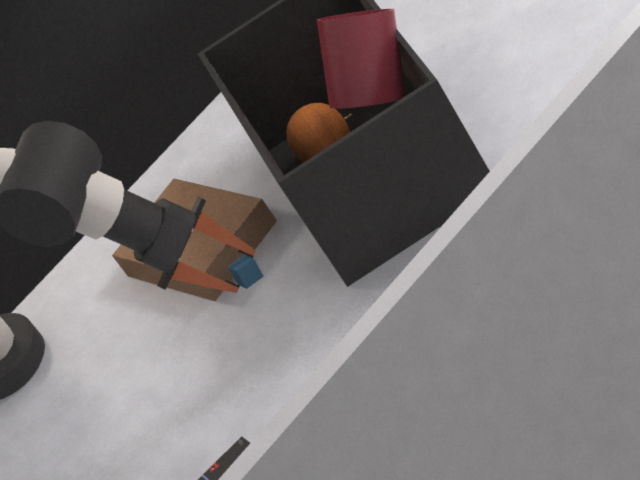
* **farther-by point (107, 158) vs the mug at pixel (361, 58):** 50 centimeters
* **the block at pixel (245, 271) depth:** 228 centimeters
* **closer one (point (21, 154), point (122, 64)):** point (21, 154)
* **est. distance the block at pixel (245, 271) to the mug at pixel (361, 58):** 26 centimeters
